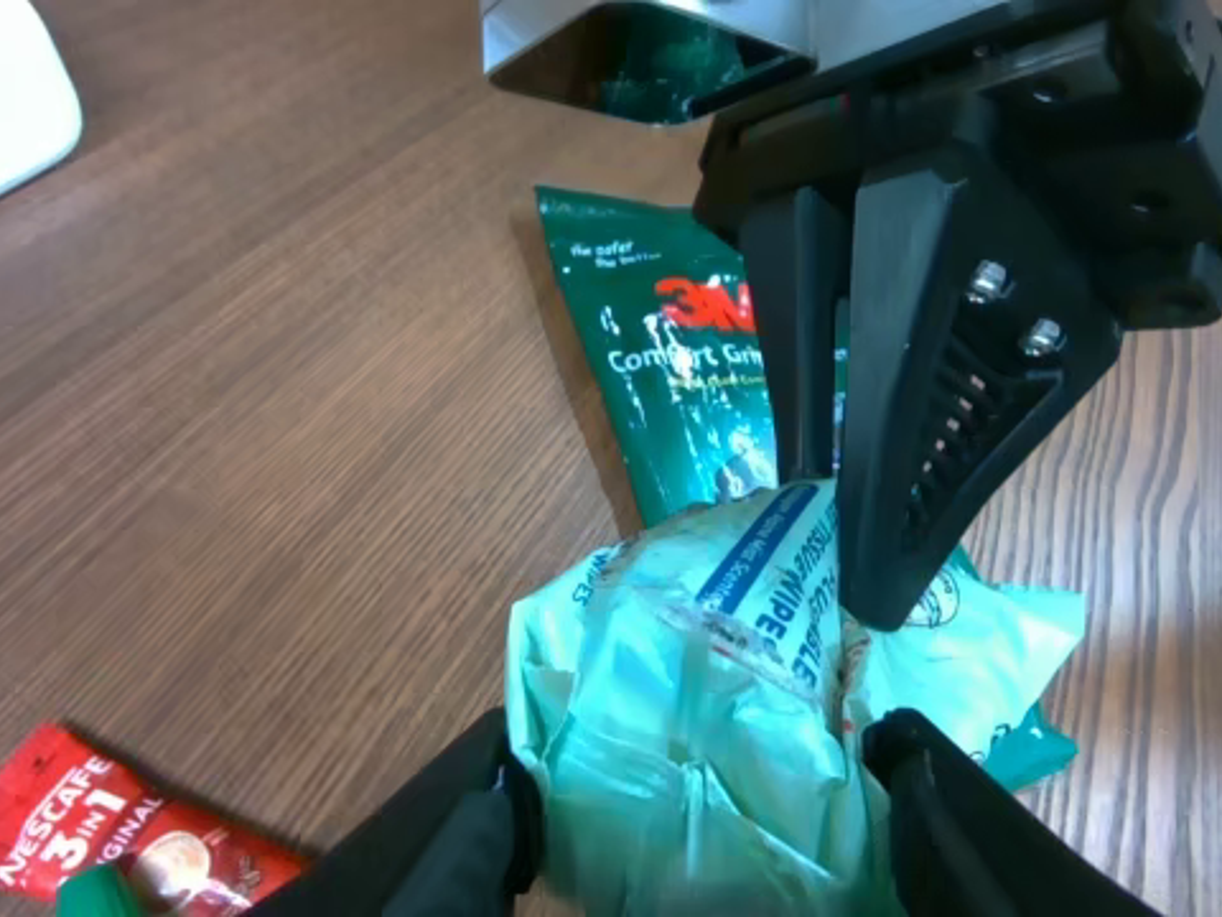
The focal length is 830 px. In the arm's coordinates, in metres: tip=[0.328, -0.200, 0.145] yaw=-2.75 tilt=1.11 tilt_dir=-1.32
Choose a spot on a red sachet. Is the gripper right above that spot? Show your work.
Red sachet: at (64, 816)
Where the gripper would land: (701, 752)
Offset right in the picture ≈ -0.115 m
Offset up in the picture ≈ 0.015 m (as if seen from straight overhead; perspective puts the point's pixel below the landing spot)
Picture right, in the arm's axes = (cos(yaw), sin(yaw)) = (cos(-2.75), sin(-2.75)) = (-0.924, -0.382)
Picture up, in the arm's axes = (-sin(yaw), cos(yaw)) = (0.382, -0.924)
Move = offset right · picture right + offset up · picture up = -0.115 · (-0.924, -0.382) + 0.015 · (0.382, -0.924) = (0.112, 0.030) m
Target = tip + move = (0.328, -0.200) + (0.112, 0.030) = (0.440, -0.170) m
Distance to move = √(0.112² + 0.030²) = 0.116 m
Lined up (within 0.02 m)? 0.116 ≥ 0.02, so no
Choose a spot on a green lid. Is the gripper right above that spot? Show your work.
Green lid: at (100, 882)
Where the gripper would land: (701, 752)
Offset right in the picture ≈ -0.098 m
Offset up in the picture ≈ 0.001 m
Picture right, in the arm's axes = (cos(yaw), sin(yaw)) = (cos(-2.75), sin(-2.75)) = (-0.924, -0.382)
Picture up, in the arm's axes = (-sin(yaw), cos(yaw)) = (0.382, -0.924)
Move = offset right · picture right + offset up · picture up = -0.098 · (-0.924, -0.382) + 0.001 · (0.382, -0.924) = (0.091, 0.037) m
Target = tip + move = (0.328, -0.200) + (0.091, 0.037) = (0.419, -0.163) m
Distance to move = √(0.091² + 0.037²) = 0.098 m
Lined up (within 0.02 m)? 0.098 ≥ 0.02, so no
